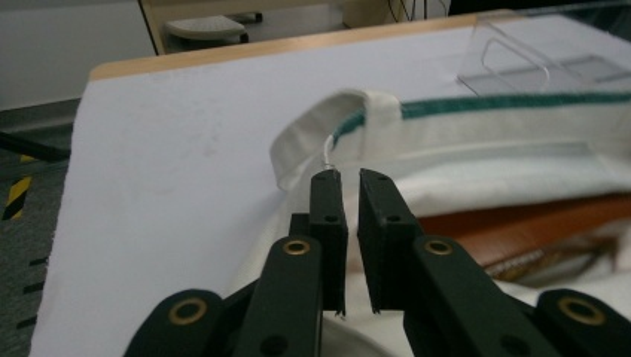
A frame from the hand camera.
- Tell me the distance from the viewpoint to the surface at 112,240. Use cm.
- Somewhere near 23.7 centimeters.
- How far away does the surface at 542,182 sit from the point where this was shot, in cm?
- The depth is 19.2 centimeters.
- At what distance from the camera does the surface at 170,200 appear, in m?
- Approximately 0.265 meters.
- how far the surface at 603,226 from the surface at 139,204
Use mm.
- Estimated: 326 millimeters.
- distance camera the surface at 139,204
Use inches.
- 10.3 inches.
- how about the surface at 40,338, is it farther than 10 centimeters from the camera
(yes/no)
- Yes.
